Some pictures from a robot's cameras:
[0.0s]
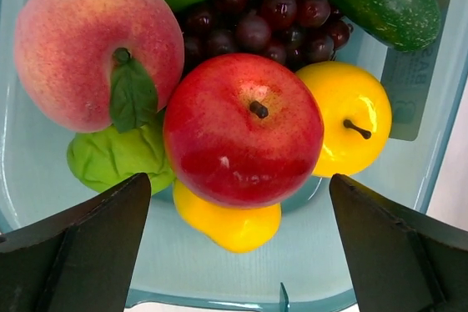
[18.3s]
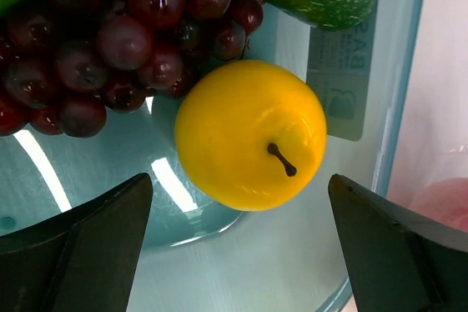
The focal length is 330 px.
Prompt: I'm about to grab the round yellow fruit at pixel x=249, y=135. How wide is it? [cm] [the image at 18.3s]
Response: 7.5 centimeters

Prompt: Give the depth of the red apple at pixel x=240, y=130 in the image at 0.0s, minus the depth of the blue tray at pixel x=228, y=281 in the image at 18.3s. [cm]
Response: -11.2 centimeters

